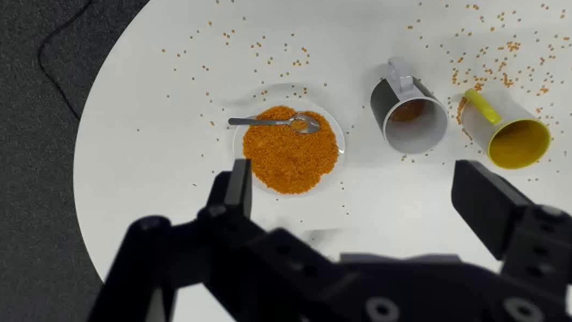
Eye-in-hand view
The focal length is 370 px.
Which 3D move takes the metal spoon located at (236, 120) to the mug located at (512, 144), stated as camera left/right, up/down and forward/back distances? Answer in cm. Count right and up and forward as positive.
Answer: +41.7, -3.5, -3.0
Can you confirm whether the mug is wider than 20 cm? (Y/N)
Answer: N
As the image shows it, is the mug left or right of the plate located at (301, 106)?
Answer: right
